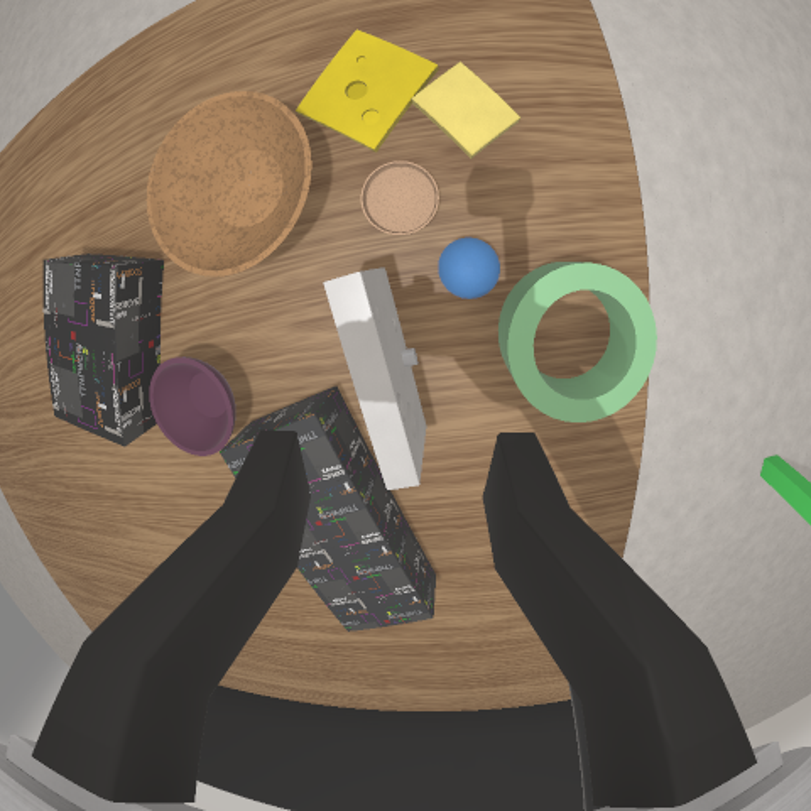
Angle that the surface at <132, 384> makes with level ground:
90°
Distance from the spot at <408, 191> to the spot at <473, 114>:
7.7 cm
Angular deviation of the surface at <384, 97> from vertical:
90°
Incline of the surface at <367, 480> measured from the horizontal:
90°
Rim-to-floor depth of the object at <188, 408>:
3.3 cm
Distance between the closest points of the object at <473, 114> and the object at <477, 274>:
6.2 cm
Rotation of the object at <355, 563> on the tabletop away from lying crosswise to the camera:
66°
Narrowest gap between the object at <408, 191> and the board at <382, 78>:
1.4 cm
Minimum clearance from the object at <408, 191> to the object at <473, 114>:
3.2 cm
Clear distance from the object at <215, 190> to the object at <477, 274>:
9.8 cm
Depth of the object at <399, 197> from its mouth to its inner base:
0.7 cm
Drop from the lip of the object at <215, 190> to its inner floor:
4.2 cm
